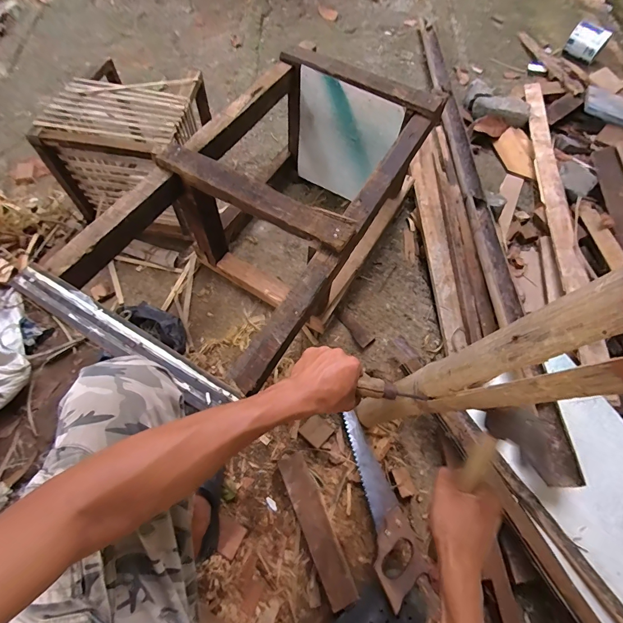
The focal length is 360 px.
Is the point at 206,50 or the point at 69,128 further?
the point at 206,50

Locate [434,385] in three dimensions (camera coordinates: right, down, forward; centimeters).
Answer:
(16.5, 10.0, 48.2)

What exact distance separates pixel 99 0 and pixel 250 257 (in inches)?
64.67

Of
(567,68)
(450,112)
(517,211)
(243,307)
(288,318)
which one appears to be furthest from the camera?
(567,68)

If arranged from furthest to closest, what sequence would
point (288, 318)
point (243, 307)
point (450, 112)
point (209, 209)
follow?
point (450, 112) → point (243, 307) → point (209, 209) → point (288, 318)

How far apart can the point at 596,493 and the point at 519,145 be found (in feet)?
3.564

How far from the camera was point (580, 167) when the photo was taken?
1.139 metres

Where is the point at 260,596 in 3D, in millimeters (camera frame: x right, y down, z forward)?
(-101, 562, 706)

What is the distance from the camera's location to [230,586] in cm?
72.3

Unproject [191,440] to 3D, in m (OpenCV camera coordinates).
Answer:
(-0.118, 0.127, 0.352)

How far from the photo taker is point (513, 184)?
1.197m

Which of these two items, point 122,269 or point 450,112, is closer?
point 122,269

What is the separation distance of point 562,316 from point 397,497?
63.1cm

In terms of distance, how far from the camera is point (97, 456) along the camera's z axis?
0.320 meters

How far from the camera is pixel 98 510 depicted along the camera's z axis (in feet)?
0.956

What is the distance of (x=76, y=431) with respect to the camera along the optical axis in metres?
0.369

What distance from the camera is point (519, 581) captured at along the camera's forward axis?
0.689m

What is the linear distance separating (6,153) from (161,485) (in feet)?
5.059

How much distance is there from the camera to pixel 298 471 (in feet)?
2.562

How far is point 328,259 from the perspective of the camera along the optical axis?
636 mm

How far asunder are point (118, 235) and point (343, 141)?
0.626 m

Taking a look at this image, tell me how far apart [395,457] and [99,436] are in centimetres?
66.3

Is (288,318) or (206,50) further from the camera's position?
(206,50)
